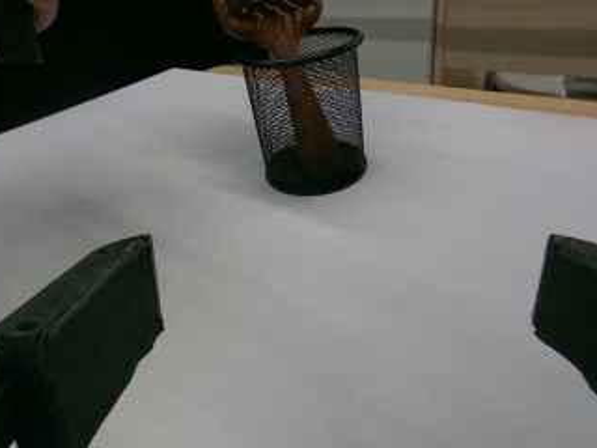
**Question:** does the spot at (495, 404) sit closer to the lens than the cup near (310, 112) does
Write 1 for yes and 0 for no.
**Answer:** 1

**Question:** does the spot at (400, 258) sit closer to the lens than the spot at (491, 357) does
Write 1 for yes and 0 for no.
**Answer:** 0

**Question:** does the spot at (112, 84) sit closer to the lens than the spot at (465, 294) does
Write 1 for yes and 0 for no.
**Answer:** 0

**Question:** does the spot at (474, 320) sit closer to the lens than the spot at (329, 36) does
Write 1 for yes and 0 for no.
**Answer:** 1

